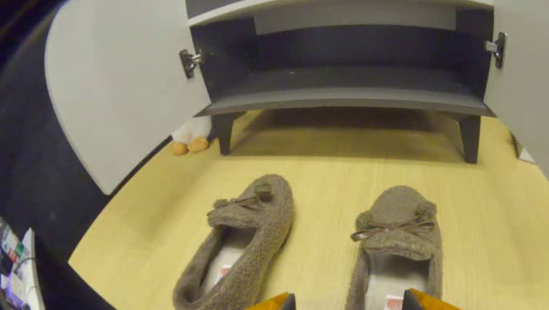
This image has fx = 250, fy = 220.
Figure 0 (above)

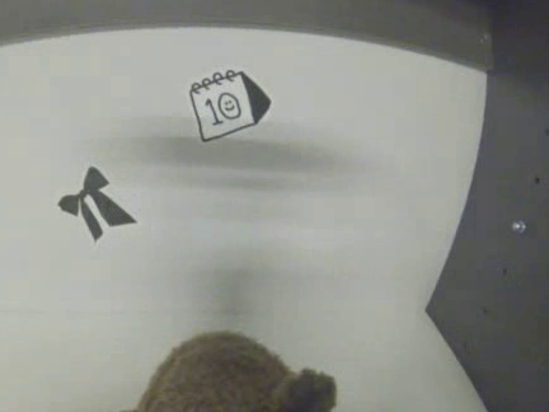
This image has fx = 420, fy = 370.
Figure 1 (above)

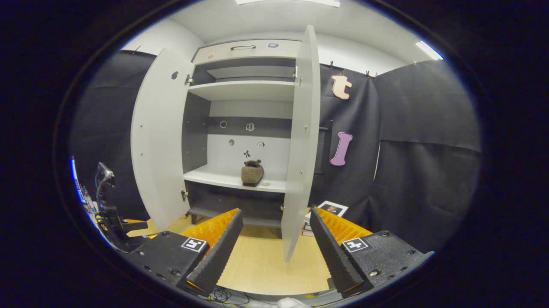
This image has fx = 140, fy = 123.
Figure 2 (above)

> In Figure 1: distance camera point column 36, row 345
21.2 centimeters.
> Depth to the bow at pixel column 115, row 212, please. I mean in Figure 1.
22.7 centimeters.
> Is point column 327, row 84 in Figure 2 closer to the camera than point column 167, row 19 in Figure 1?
No.
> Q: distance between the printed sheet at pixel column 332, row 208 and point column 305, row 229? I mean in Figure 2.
22.0 centimeters.
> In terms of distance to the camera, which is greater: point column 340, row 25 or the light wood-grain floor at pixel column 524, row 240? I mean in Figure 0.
Point column 340, row 25.
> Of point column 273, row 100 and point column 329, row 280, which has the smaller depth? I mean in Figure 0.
Point column 329, row 280.
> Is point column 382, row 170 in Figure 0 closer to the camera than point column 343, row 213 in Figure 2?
Yes.
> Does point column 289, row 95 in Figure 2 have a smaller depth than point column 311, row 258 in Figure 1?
No.
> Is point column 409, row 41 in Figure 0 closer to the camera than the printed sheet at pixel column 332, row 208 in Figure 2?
Yes.
